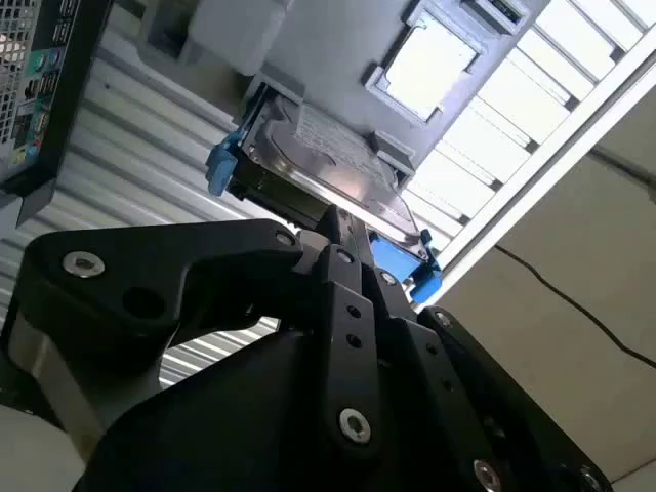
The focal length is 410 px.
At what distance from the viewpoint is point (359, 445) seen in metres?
0.062

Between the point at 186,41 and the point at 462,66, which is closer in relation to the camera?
the point at 186,41

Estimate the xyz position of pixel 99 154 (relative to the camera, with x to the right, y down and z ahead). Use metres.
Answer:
(-0.180, -0.072, 0.318)

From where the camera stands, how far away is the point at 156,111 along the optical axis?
301mm

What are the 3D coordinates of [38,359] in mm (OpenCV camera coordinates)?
(-51, 20, 71)

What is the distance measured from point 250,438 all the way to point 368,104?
0.268 meters

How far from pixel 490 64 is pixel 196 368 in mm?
410

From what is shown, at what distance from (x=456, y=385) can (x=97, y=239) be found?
7.8 cm

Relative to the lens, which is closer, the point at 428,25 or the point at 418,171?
the point at 428,25

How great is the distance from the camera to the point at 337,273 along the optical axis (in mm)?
107

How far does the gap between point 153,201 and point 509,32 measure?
0.292 m

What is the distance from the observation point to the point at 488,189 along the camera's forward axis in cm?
33.9

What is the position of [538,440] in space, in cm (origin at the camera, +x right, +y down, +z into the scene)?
(4.3, 3.9, 8.1)

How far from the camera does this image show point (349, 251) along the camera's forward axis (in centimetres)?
12.3

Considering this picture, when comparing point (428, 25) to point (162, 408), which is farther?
point (428, 25)

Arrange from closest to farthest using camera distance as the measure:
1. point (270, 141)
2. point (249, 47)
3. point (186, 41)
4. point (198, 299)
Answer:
1. point (198, 299)
2. point (249, 47)
3. point (270, 141)
4. point (186, 41)

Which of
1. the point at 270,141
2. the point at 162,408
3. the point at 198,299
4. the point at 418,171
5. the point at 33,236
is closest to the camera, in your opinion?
the point at 162,408

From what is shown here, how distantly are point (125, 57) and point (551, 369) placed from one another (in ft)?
2.015

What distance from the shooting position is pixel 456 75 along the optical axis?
270 millimetres

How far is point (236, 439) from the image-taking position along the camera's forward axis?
61mm

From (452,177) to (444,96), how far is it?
0.071m

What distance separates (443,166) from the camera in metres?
0.328

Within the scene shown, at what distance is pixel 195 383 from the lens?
2.66 inches
